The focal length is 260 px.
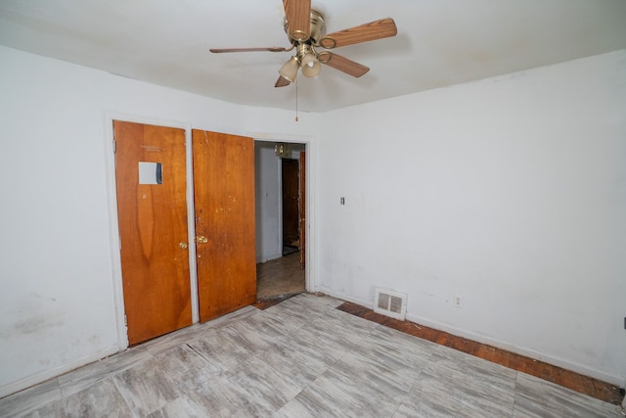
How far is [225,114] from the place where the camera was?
3.07 metres

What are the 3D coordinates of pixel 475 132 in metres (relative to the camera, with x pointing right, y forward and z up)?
(1.52, 2.45, 0.71)

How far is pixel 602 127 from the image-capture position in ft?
6.42

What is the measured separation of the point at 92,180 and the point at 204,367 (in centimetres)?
182

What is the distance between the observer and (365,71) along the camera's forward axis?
1710 millimetres

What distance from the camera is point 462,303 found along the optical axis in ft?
8.59

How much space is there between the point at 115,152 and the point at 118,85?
592 millimetres

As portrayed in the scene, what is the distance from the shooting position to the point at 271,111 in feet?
10.9

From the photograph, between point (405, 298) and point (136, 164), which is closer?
point (136, 164)

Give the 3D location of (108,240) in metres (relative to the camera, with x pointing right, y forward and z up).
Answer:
(-1.80, 2.30, -0.27)

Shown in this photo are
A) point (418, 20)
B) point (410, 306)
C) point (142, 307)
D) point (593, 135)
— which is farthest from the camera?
point (410, 306)

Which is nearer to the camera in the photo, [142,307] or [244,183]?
[142,307]

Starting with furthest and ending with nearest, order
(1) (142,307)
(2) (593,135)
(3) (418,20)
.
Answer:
(1) (142,307), (2) (593,135), (3) (418,20)

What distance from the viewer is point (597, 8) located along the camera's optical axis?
143 centimetres

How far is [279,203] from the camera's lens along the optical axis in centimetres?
536

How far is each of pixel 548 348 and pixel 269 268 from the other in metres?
3.68

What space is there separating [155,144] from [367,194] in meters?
2.32

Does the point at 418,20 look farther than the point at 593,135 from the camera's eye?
No

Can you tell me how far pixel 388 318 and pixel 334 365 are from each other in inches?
41.9

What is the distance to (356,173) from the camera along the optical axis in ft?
10.8

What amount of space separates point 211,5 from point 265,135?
1.92 meters

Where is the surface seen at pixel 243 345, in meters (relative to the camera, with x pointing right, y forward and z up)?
(-0.66, 2.49, -1.29)

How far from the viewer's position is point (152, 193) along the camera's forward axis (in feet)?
8.18
